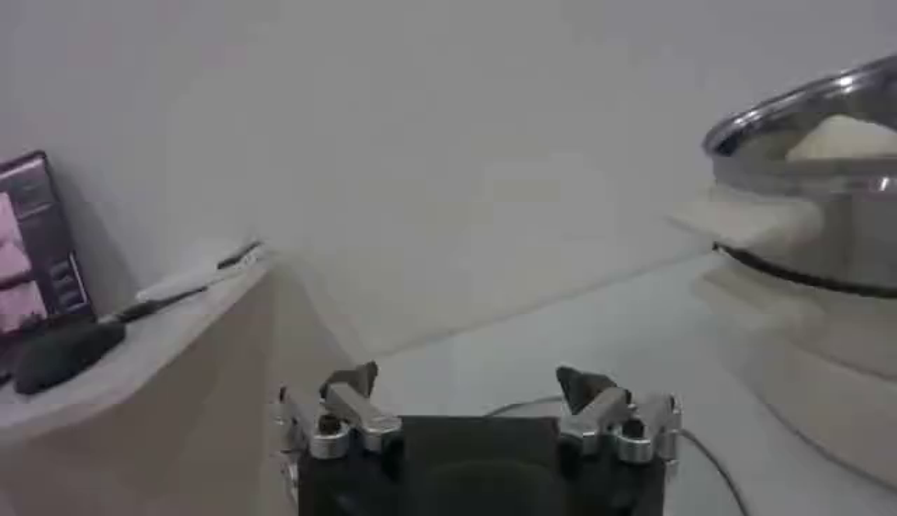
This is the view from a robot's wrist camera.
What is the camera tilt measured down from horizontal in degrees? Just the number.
17

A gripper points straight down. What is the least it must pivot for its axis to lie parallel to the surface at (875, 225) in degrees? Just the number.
2

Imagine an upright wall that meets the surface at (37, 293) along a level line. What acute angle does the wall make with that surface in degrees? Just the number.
19

